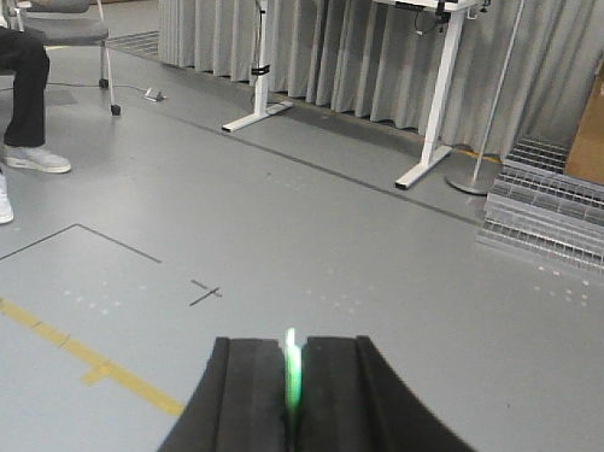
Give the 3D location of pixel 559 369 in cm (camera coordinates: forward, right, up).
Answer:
(176.5, 75.2, -41.9)

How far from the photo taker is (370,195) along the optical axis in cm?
266.1

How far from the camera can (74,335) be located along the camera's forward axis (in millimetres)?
1650

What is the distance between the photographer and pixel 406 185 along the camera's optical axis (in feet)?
9.007

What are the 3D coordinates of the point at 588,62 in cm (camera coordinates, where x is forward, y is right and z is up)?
(291.5, 138.2, 79.2)

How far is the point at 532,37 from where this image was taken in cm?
289.6

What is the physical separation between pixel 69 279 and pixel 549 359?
149.0 centimetres

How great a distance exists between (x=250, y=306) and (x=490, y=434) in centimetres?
76.7

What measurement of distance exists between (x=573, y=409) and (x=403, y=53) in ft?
7.081

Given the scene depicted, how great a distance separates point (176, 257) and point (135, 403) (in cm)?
67.0

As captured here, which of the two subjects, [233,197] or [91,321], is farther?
[233,197]

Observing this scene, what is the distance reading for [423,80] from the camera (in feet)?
10.644

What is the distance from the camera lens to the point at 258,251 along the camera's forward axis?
2.146 metres

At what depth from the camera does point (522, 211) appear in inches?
96.28

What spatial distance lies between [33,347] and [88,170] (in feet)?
3.790

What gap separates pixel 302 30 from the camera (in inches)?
138.14

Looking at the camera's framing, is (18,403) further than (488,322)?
No

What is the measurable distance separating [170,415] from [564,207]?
5.888 feet

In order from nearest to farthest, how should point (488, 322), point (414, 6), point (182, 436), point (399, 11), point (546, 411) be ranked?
1. point (182, 436)
2. point (546, 411)
3. point (488, 322)
4. point (414, 6)
5. point (399, 11)

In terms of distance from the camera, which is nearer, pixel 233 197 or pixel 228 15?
pixel 233 197

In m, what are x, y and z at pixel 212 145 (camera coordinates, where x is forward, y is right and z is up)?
(2.981, -0.448, 0.407)

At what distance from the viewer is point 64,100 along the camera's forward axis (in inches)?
131.15

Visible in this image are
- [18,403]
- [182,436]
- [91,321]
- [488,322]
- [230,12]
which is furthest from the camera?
[230,12]
